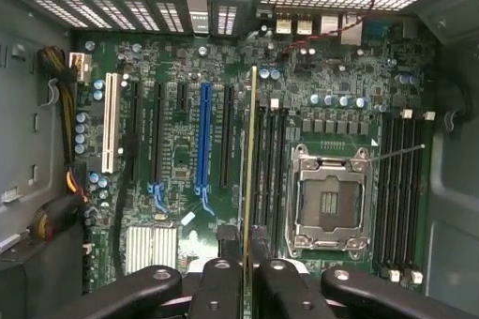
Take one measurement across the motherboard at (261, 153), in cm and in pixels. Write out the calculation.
Actual size: about 32.3 cm
Endpoints: (76, 157), (429, 150)
Apparent size = sqrt((429 - 76)^2 + (157 - 150)^2) = 353 px
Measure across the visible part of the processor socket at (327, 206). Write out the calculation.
Actual size: about 8.4 cm
Endpoints: (326, 250), (330, 157)
Apparent size = sqrt((330 - 326)^2 + (250 - 157)^2) = 93 px
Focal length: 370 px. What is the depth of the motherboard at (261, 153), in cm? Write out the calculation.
Depth = focal length * actual size / apparent size = 370 * 32.3 / 353 = 33.9 cm
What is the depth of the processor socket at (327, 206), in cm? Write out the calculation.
Depth = focal length * actual size / apparent size = 370 * 8.4 / 93 = 33.4 cm
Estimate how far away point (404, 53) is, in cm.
33.6
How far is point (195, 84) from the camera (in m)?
0.33
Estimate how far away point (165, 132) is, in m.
0.33
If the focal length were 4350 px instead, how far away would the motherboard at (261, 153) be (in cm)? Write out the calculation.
Depth = focal length * actual size / apparent size = 4350 * 32.3 / 353 = 398.0 cm
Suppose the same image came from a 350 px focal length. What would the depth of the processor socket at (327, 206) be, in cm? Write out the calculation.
Depth = focal length * actual size / apparent size = 350 * 8.4 / 93 = 31.6 cm
